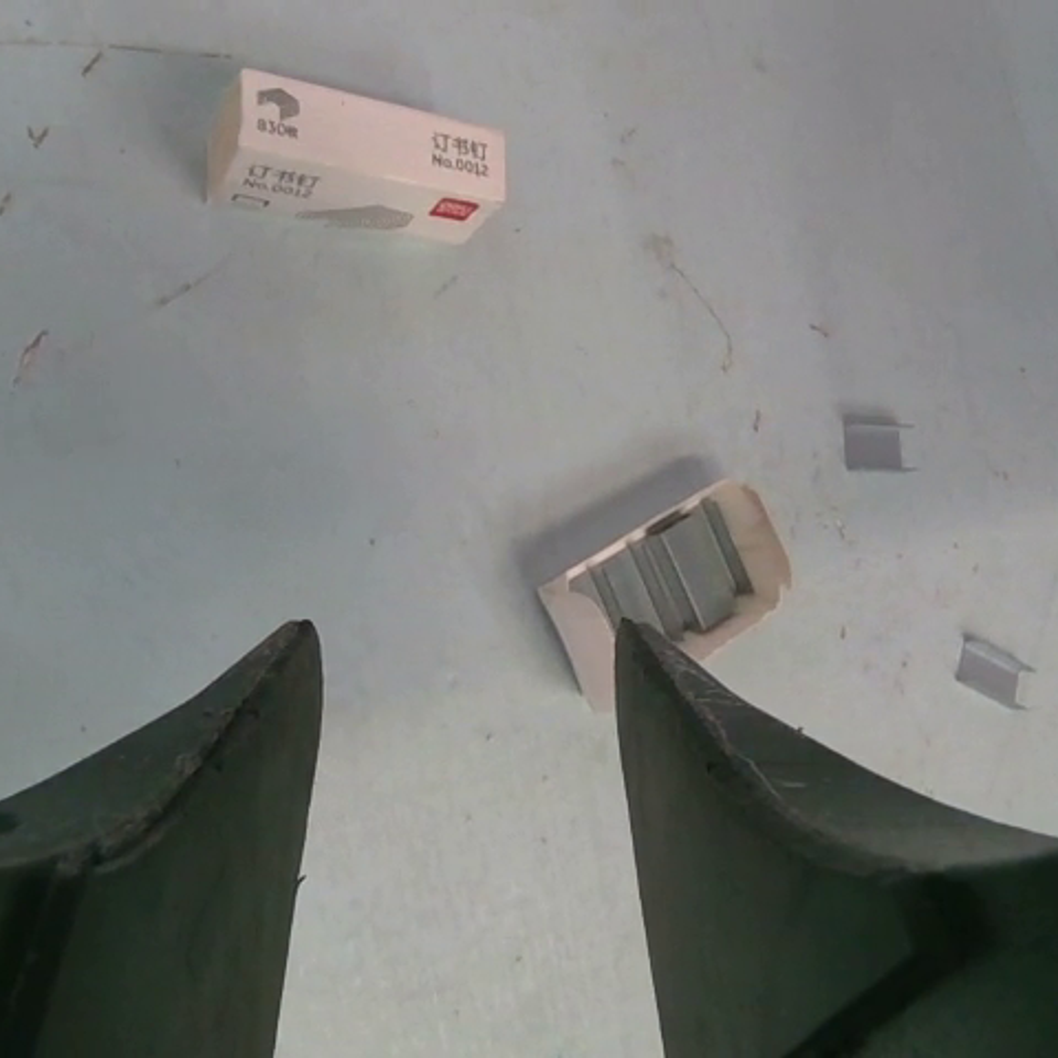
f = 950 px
what length is the small cardboard box at x=338, y=159
(in centimeters) Answer: Roughly 5.7 cm
Find the depth of the small cardboard box at x=338, y=159. (in centimeters) Answer: Roughly 17.5 cm
Please work out how wide the small cardboard box at x=338, y=159 is. (in centimeters) Answer: Roughly 2.5 cm
